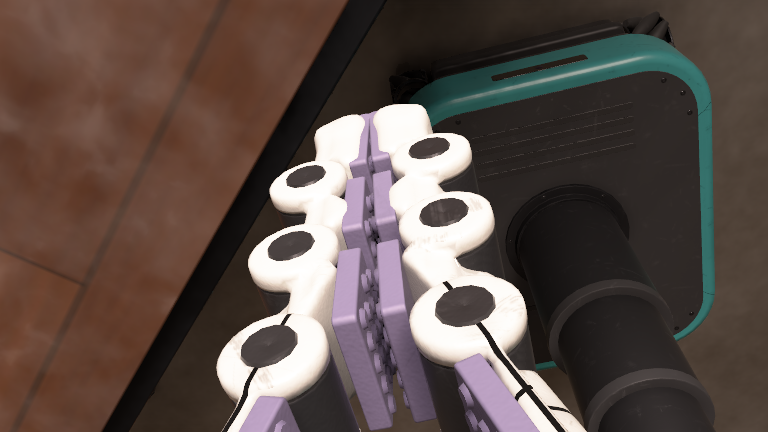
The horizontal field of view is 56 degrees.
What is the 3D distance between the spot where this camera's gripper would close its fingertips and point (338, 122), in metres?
0.02

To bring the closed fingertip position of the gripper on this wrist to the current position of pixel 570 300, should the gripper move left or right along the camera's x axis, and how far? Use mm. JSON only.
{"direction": "right", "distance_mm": 239}

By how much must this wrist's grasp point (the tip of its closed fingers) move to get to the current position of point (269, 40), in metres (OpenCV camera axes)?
(-0.054, -0.078, 0.194)

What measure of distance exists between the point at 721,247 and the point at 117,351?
1.33m

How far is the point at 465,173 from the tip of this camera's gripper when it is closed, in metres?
0.02

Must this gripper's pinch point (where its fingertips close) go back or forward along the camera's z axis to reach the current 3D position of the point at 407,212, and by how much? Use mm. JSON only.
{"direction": "back", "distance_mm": 34}

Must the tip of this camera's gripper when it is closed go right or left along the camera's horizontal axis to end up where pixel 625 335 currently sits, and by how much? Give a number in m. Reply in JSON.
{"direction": "right", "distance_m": 0.283}

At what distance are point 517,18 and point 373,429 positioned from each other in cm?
119.4

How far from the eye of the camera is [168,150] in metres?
0.37

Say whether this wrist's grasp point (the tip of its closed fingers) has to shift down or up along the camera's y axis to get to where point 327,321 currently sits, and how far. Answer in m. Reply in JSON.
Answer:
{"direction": "down", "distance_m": 0.021}

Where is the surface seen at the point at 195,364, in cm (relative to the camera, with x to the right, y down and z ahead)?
(-41.6, 32.8, 159.2)

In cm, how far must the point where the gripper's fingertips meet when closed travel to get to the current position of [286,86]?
21.9

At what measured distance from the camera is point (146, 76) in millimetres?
352

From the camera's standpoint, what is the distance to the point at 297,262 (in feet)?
0.36

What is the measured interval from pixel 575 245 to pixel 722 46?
20.71 inches

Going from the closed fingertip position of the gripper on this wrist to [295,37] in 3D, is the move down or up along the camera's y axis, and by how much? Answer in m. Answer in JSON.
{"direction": "up", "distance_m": 0.080}

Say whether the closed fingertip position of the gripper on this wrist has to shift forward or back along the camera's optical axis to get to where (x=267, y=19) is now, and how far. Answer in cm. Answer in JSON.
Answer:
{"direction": "forward", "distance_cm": 18.9}

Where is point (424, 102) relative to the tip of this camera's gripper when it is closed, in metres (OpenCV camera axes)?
(0.061, -0.164, 0.927)

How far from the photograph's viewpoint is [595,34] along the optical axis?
3.719 feet

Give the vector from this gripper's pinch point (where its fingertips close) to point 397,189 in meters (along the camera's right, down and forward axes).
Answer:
(0.003, 0.001, -0.026)
